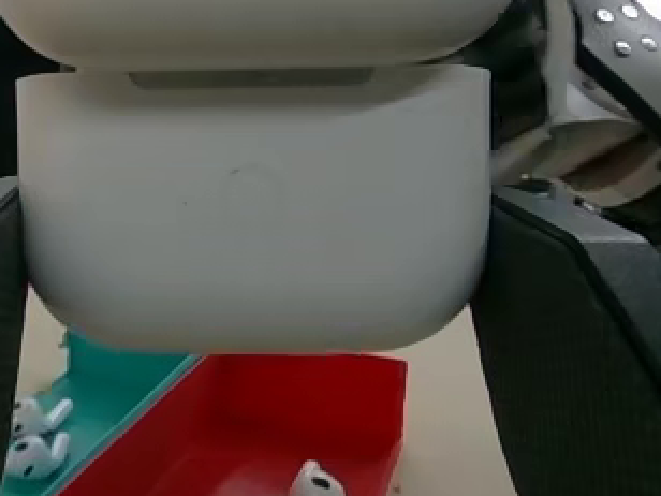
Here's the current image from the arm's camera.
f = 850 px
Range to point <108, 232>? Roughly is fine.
9cm
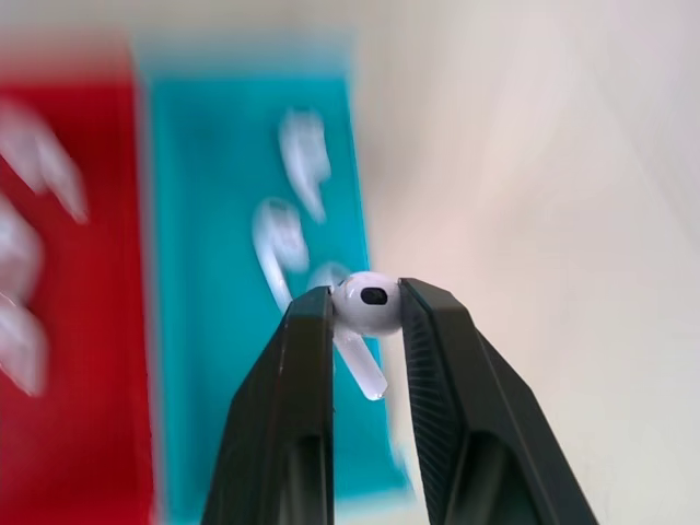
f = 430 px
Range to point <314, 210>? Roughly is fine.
20cm
